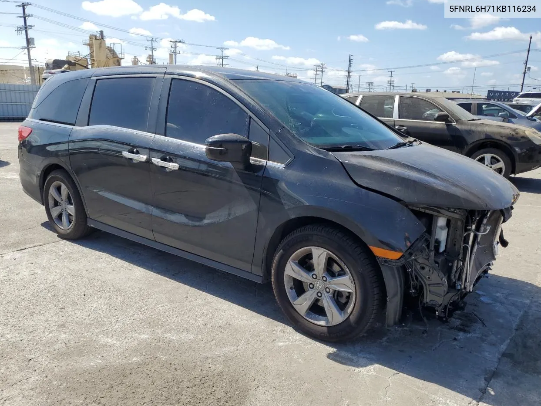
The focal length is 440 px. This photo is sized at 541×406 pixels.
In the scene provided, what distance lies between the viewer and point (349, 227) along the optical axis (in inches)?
111

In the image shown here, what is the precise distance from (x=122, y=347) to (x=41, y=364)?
0.49 m

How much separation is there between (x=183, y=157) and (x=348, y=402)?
2.17 meters

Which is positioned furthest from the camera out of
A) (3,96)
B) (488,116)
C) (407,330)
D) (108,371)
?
(3,96)

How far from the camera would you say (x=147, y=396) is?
2507 mm

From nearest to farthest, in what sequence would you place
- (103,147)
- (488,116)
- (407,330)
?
1. (407,330)
2. (103,147)
3. (488,116)

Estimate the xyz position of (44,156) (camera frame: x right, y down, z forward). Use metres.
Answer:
(-2.48, -0.51, 4.84)

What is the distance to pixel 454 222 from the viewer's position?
2.87 metres

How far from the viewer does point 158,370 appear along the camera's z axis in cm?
273

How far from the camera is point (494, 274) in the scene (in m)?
4.39

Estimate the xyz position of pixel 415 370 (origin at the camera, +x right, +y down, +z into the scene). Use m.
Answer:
(0.93, 1.07, 2.81)

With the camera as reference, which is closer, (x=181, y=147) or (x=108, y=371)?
(x=108, y=371)

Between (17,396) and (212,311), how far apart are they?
55.8 inches

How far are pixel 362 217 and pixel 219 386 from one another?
134 centimetres

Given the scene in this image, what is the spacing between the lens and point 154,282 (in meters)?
3.96

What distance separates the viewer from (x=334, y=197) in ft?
9.47

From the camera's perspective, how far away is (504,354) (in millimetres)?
3006

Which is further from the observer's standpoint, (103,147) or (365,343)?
(103,147)

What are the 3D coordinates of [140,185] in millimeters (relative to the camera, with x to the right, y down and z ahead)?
(-1162, -153, 3933)

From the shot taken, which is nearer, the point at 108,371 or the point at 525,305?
the point at 108,371

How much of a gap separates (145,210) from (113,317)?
101 centimetres

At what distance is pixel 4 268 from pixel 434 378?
382cm

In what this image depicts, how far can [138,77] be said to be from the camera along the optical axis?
4.13 metres
